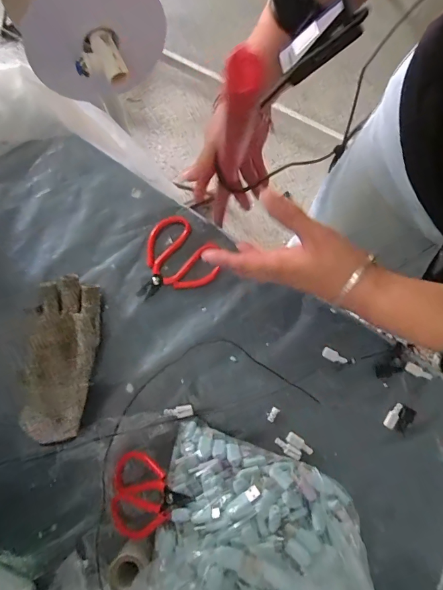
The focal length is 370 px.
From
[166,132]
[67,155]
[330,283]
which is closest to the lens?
[330,283]

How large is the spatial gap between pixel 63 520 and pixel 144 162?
3.858ft

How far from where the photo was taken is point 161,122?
1397 mm

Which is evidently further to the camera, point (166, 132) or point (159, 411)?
point (166, 132)

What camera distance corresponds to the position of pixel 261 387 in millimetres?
451

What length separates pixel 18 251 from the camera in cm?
48.0

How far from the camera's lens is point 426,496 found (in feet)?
1.42

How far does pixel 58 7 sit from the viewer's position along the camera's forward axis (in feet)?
1.39

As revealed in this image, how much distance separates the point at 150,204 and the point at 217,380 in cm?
24.7

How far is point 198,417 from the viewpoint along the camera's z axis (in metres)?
0.44

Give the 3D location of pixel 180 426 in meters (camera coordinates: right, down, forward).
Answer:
(-0.047, 0.151, 0.433)

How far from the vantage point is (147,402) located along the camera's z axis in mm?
440

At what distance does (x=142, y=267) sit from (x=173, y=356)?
122mm

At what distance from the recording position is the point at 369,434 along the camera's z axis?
44.8 centimetres

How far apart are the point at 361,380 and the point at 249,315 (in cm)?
16.2

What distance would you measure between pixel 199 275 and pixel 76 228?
0.17 m

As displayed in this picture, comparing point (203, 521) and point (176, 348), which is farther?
point (176, 348)

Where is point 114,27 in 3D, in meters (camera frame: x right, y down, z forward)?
(-0.140, -0.351, 0.478)

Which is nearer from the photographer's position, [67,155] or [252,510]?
[252,510]

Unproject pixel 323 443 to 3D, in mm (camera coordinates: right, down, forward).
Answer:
(122, 177, 444)

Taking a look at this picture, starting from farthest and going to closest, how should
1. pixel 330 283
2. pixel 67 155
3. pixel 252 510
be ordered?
pixel 67 155 → pixel 252 510 → pixel 330 283

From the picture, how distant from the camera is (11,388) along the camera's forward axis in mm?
462

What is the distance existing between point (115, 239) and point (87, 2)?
28.2 cm
